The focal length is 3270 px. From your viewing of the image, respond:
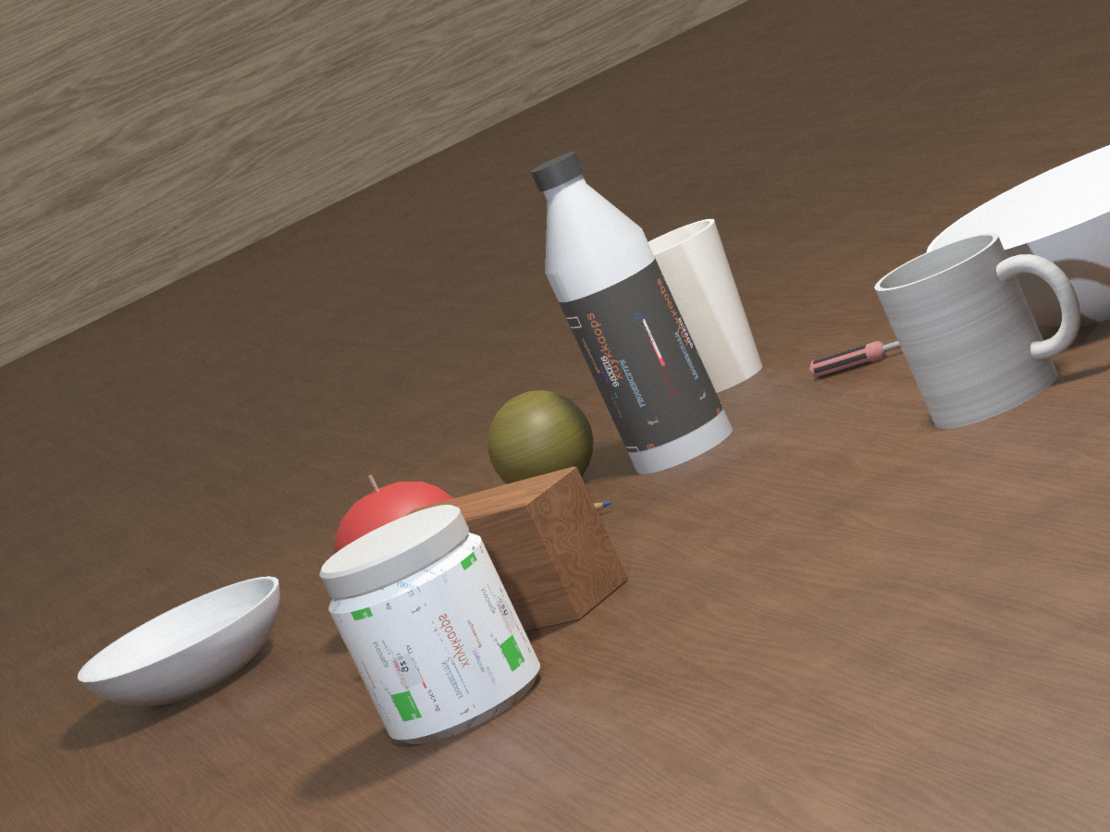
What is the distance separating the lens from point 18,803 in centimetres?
190.7

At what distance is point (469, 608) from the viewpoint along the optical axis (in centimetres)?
162.2

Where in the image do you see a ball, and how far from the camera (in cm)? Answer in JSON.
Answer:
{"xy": [538, 436], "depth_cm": 202.7}

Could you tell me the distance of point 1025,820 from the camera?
3.884 ft

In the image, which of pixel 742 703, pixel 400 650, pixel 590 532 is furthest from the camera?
pixel 590 532

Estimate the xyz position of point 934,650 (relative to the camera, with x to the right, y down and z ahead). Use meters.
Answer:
(0.165, 0.102, 1.420)

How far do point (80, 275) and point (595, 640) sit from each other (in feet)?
9.155

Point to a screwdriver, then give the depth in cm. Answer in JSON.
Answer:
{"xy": [850, 359], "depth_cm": 202.2}

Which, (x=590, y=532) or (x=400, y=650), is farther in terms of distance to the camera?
(x=590, y=532)

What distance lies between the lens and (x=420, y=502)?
188.5cm

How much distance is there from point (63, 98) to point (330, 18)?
0.382 m

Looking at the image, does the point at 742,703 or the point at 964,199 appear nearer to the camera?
the point at 742,703

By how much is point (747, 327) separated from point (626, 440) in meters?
0.180

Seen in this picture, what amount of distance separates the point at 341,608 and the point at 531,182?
6.897 feet

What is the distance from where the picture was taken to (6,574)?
271.2 cm

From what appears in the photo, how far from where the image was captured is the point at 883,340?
2.070 meters

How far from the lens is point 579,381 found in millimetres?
2400

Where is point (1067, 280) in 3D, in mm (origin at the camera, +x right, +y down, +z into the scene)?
(273, -72, 1741)

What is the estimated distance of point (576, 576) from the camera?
68.61 inches
